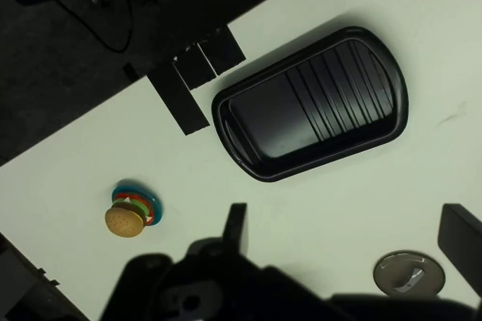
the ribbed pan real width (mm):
153
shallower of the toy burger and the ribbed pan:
ribbed pan
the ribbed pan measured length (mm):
259
